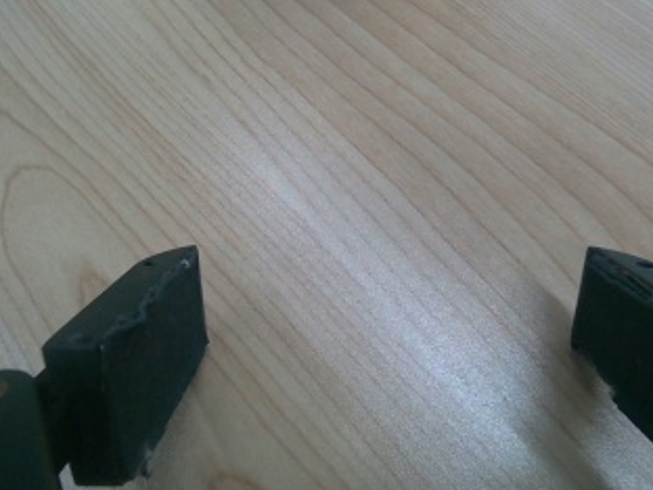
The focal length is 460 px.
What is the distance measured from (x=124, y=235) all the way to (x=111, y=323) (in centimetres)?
6.2

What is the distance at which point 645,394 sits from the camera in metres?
0.069

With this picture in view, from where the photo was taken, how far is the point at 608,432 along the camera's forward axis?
9.1cm

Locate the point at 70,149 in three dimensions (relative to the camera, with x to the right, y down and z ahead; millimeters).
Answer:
(-73, -27, 132)

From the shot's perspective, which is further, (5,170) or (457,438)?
(5,170)

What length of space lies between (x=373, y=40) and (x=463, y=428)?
0.120m

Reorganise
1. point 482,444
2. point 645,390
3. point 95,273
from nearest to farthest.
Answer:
point 645,390 < point 482,444 < point 95,273

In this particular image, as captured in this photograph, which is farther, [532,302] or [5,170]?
[5,170]

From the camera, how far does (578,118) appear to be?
13.0cm

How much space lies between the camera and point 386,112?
0.134m

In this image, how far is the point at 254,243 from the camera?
0.116m

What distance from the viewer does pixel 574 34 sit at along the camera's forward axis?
0.480ft

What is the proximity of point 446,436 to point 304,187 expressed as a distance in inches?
2.75

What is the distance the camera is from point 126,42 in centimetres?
15.3

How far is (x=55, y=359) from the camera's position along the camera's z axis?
0.058 m

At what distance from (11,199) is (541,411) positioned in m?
0.141

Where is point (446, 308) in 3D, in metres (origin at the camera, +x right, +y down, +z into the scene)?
(0.028, 0.015, 0.105)

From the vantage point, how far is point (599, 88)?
13.5cm

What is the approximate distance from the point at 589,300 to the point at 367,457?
0.053 metres

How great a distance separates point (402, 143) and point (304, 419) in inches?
3.07

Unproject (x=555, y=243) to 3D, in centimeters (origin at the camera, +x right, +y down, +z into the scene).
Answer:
(5.8, 0.0, 11.2)

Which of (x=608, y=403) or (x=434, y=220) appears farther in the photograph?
(x=434, y=220)

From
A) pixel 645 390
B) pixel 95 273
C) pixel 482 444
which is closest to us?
pixel 645 390
